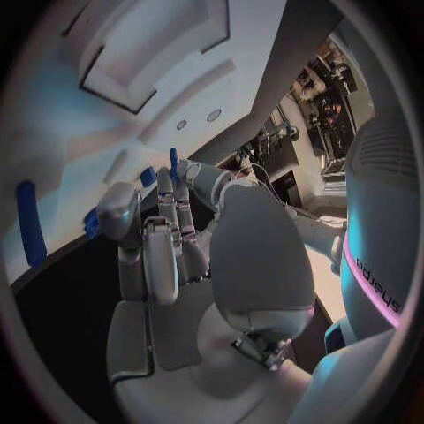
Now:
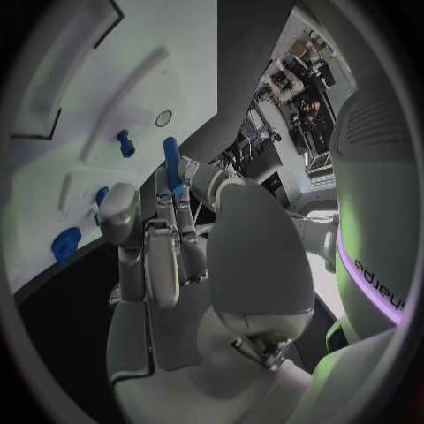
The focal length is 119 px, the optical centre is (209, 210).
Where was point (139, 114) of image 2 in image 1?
[199, 109]
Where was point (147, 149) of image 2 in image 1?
[193, 138]
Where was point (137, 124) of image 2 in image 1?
[195, 118]
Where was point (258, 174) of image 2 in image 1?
[273, 171]
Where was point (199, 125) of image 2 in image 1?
[234, 122]
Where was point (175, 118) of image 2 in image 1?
[221, 115]
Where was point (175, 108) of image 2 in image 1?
[224, 107]
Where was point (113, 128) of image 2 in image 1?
[178, 117]
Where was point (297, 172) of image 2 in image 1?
[312, 174]
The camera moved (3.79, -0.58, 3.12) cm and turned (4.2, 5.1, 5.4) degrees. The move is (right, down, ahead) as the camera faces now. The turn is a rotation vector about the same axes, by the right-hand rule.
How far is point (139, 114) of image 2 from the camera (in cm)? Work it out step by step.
Match in image 1: (199, 109)
Lens distortion: too large to triangulate
Depth ~ 8.7 cm
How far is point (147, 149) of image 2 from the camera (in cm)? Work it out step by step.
Match in image 1: (193, 138)
Lens distortion: too large to triangulate
Depth ~ 14.8 cm
